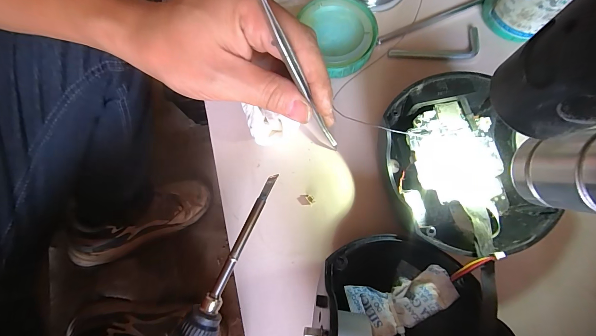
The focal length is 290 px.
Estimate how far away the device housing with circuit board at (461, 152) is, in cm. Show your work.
Edges: (417, 81), (512, 254)
Physical size ≈ 12.8 cm
Apparent size = √((512 - 417)² + (254 - 81)²) = 197 px
Depth = focal length × physical size / apparent size = 290 × 12.8 / 197 = 18.8 cm
